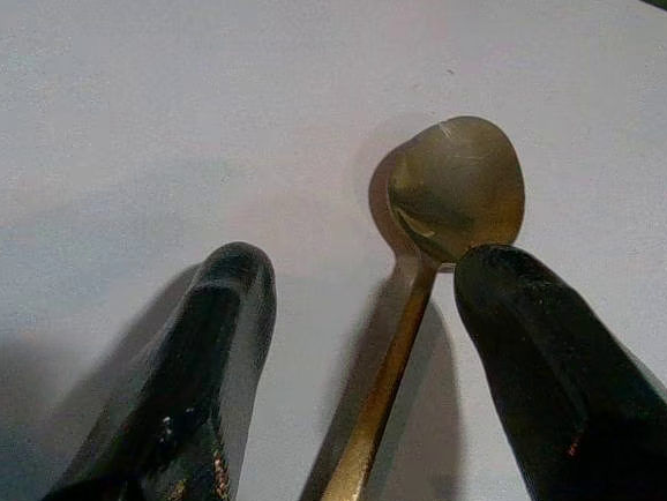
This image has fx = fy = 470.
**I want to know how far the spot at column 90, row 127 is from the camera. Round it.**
Roughly 0.13 m.

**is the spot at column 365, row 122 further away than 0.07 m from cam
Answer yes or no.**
Yes.

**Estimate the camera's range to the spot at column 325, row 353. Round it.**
Roughly 0.10 m.

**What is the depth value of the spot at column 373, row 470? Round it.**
Roughly 0.09 m.

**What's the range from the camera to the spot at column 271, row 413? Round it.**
Roughly 0.09 m.

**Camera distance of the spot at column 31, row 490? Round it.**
Roughly 0.08 m.

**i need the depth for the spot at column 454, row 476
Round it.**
Roughly 0.10 m.

